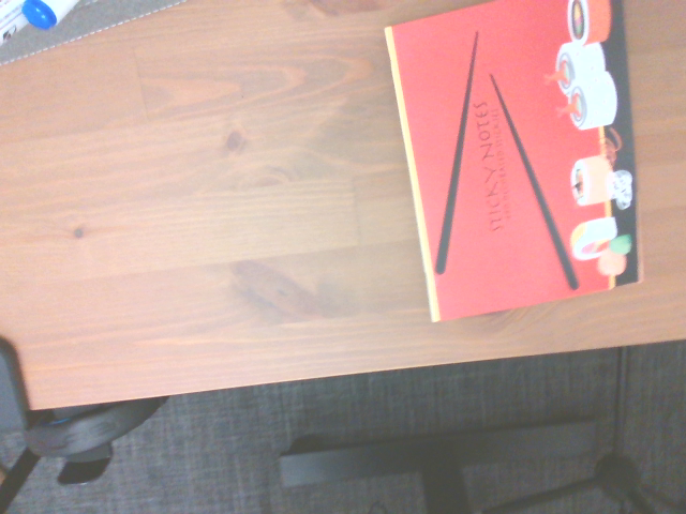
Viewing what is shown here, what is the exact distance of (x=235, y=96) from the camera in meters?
0.39

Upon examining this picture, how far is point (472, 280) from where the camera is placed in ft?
1.33

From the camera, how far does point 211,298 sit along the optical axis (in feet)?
1.38

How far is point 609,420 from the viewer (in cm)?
111.0

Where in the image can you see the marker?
[43, 12]

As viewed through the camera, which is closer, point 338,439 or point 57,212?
point 57,212

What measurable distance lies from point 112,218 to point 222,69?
11.7cm

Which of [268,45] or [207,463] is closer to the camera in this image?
[268,45]

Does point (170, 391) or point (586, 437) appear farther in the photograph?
point (586, 437)

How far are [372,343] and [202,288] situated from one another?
116 mm

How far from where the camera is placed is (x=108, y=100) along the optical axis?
392mm

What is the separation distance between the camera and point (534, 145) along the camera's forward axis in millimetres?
386

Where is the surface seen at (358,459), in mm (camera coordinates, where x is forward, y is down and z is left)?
(1095, 350, -24)

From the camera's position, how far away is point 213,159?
0.40 metres

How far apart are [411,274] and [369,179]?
6.7 centimetres

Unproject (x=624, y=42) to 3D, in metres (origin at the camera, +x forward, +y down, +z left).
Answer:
(0.367, -0.117, -0.156)

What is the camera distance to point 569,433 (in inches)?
42.82

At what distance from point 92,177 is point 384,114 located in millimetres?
184
